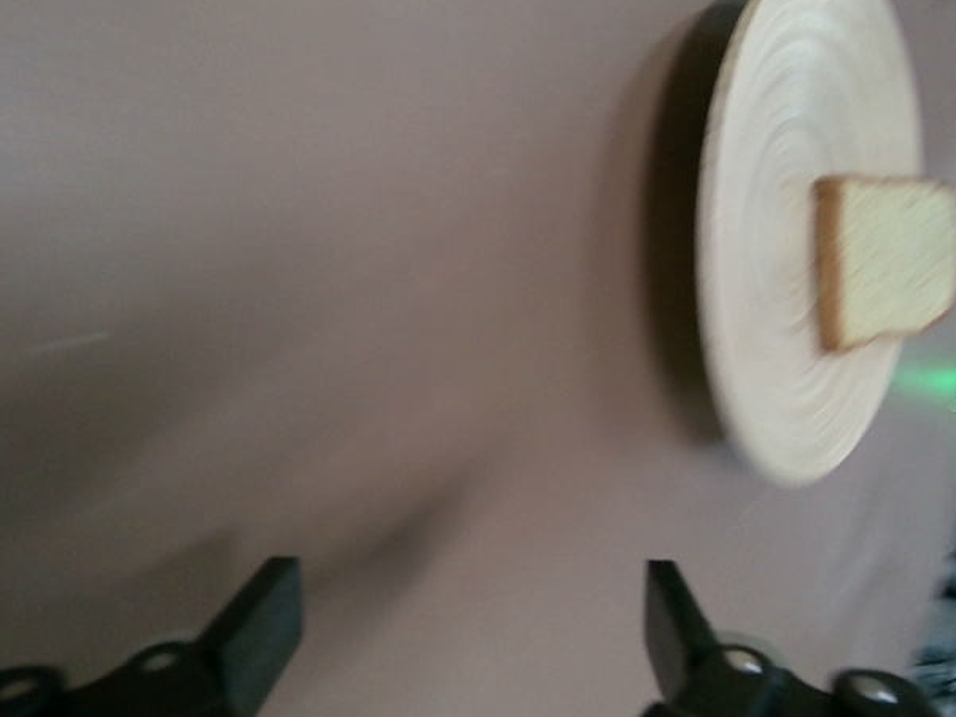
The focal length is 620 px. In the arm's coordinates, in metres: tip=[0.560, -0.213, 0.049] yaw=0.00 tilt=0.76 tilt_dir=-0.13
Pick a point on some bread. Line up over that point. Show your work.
Bread: pixel (891, 259)
Where the gripper would land: (374, 515)
Error right in the picture: about 0.390 m
Error up in the picture: about 0.067 m
Picture right, in the arm's axes = (cos(yaw), sin(yaw)) = (cos(0.00), sin(0.00)) = (1.000, 0.000)
Picture up, in the arm's axes = (-sin(yaw), cos(yaw)) = (0.000, 1.000)
Move = error right * picture right + error up * picture up = 0.390 * (1.000, 0.000) + 0.067 * (0.000, 1.000) = (0.390, 0.067) m
Goal = tip + move = (0.560, -0.213) + (0.390, 0.067) = (0.950, -0.146) m
Distance to move = sqrt(0.390^2 + 0.067^2) = 0.396 m
Lined up to begin with (within 0.02 m)? 0.396 >= 0.02, so no
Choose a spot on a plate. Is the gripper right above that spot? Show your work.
Plate: pixel (794, 352)
Where the gripper would land: (374, 515)
Error right in the picture: about 0.297 m
Error up in the picture: about 0.012 m
Picture right, in the arm's axes = (cos(yaw), sin(yaw)) = (cos(0.00), sin(0.00)) = (1.000, 0.000)
Picture up, in the arm's axes = (-sin(yaw), cos(yaw)) = (0.000, 1.000)
Move = error right * picture right + error up * picture up = 0.297 * (1.000, 0.000) + 0.012 * (0.000, 1.000) = (0.297, 0.012) m
Goal = tip + move = (0.560, -0.213) + (0.297, 0.012) = (0.857, -0.201) m
Distance to move = sqrt(0.297^2 + 0.012^2) = 0.297 m
Lined up (within 0.02 m)? 0.297 >= 0.02, so no
